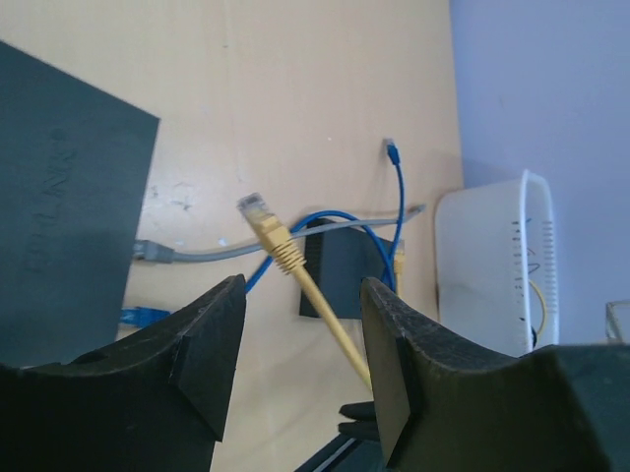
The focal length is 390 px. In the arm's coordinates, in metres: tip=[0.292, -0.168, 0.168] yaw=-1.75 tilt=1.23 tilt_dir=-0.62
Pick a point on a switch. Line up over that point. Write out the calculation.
Switch: pixel (69, 197)
Where the gripper would land: (120, 287)
Gap right in the image ≈ -0.041 m
Gap up in the image ≈ 0.048 m
Image right, in the arm's axes = (cos(yaw), sin(yaw)) = (cos(-1.75), sin(-1.75)) = (-0.178, -0.984)
Image up, in the arm's axes = (-sin(yaw), cos(yaw)) = (0.984, -0.178)
Move = gap right * image right + gap up * image up = -0.041 * (-0.178, -0.984) + 0.048 * (0.984, -0.178) = (0.055, 0.032) m
New position = tip + move = (0.292, -0.168) + (0.055, 0.032) = (0.347, -0.136) m
Length of the move = sqrt(0.055^2 + 0.032^2) = 0.064 m
Lined up to begin with (within 0.02 m)? 0.064 >= 0.02, so no
